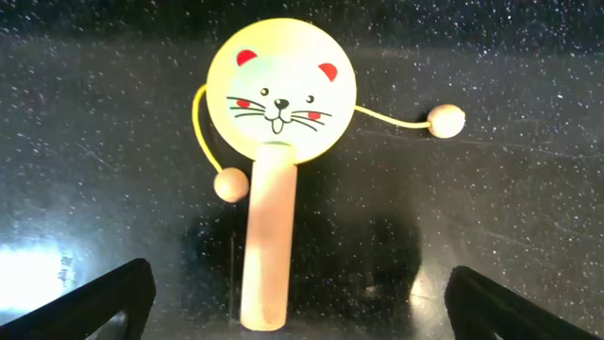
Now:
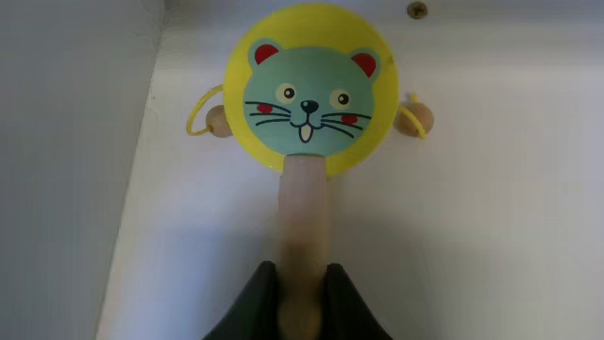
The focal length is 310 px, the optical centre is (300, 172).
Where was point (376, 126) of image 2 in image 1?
moved
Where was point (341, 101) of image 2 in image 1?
moved
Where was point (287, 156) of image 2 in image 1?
moved
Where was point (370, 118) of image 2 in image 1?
moved
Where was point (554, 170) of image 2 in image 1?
out of view
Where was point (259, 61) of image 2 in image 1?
moved
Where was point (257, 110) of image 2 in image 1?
moved
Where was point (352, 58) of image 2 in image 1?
moved
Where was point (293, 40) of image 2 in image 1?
moved
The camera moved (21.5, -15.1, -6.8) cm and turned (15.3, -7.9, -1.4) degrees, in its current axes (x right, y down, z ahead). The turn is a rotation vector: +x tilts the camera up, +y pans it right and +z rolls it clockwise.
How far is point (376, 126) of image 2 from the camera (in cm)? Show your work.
Match in image 1: it moved, so can't triangulate
Depth by eye: about 9.1 cm
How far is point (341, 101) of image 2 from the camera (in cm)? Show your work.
Match in image 1: it moved, so can't triangulate
Depth by eye: about 9.1 cm
